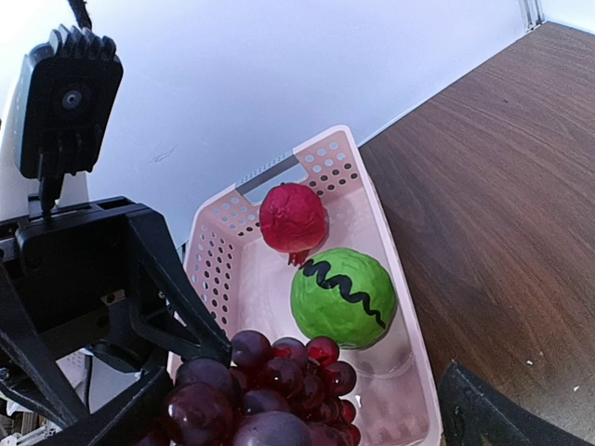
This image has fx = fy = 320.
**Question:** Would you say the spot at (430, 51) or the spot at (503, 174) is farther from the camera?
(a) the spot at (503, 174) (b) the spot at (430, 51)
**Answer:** b

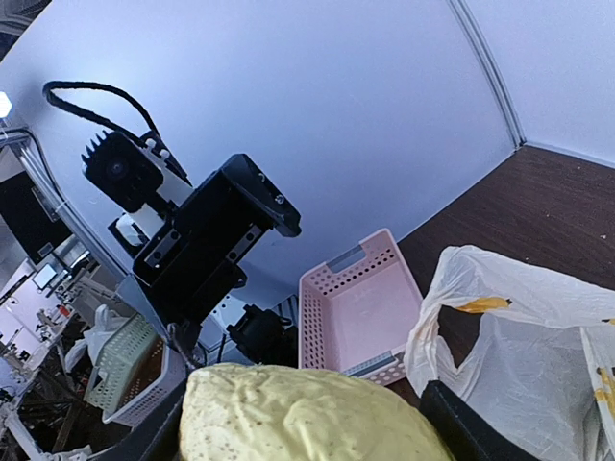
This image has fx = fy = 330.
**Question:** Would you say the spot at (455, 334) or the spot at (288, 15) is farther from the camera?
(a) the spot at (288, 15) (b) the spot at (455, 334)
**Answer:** a

